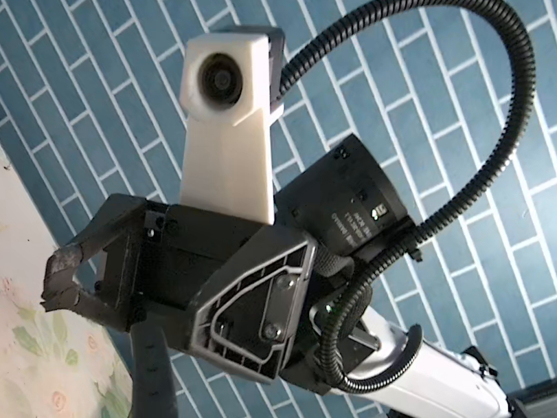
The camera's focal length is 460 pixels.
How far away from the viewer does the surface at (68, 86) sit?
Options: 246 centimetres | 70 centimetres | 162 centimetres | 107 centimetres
70 centimetres
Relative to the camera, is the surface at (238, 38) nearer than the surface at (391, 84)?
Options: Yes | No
Yes
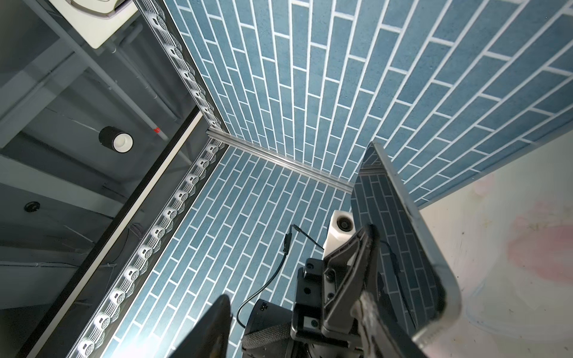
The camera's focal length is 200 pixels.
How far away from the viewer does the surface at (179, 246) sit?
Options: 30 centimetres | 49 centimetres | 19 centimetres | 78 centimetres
78 centimetres
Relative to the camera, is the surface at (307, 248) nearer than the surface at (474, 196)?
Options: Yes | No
No
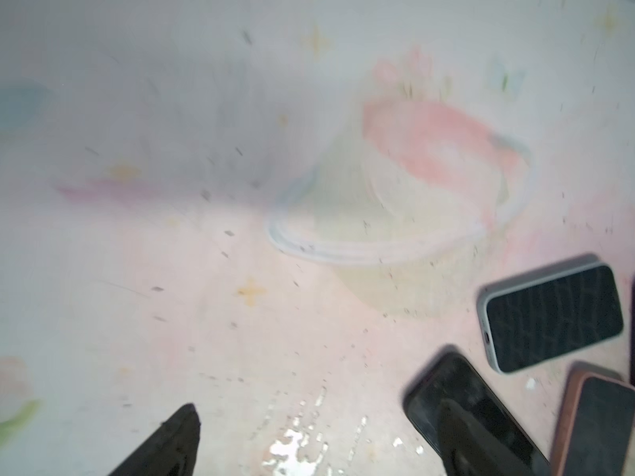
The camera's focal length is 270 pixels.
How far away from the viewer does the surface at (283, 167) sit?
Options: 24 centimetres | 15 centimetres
24 centimetres
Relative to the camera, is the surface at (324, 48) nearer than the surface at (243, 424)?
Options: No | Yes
No
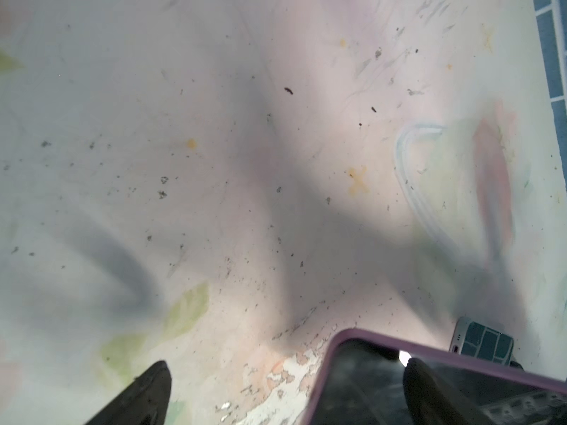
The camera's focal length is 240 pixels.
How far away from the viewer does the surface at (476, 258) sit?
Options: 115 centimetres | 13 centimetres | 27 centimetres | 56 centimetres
27 centimetres
